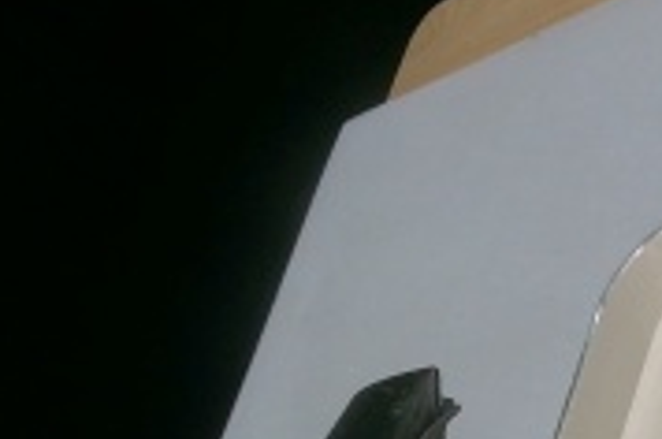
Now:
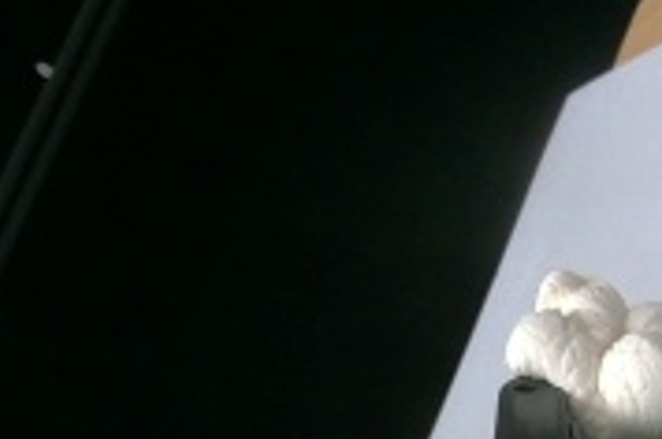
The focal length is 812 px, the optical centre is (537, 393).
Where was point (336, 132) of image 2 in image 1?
[112, 137]
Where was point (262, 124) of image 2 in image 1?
[25, 126]
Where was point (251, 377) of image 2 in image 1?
[20, 400]
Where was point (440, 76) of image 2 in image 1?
[228, 82]
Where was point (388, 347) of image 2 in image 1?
[178, 364]
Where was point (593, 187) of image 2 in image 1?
[360, 223]
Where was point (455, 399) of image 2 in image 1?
[231, 430]
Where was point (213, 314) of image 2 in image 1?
out of view
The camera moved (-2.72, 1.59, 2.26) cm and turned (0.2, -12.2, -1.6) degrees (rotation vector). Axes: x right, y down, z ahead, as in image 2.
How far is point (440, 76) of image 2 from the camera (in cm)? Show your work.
Same point in image 1: (228, 82)
Lens distortion: small
Corrected for the turn = (228, 82) rotated by (-0.2, 12.2, 1.6) degrees = (422, 96)
Disparity in y = 96 - 76 = 20 px
Pixels from centre = 96 - 393 = -297 px
Depth = (focal length × move down - pixels from centre × move ahead) / disparity = (812 × 1.59 - (-297) × 2.26) / 20 = (1291.08 - (-671.22)) / 20 = 1962.3 / 20 = 98.1 cm
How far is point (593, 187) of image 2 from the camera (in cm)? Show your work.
Same point in image 1: (360, 223)
Lens distortion: small
Corrected for the turn = (360, 223) rotated by (-0.2, 12.2, 1.6) degrees = (540, 227)
Disparity in x = 540 - 593 = -53 px
Pixels from centre = 540 - 537 = 3 px
Depth = (focal length × move right - pixels from centre × move ahead) / disparity = (812 × (-2.72) - 3 × 2.26) / (-53) = (-2208.64 - 6.78) / (-53) = -2215.42 / (-53) = 41.8 cm
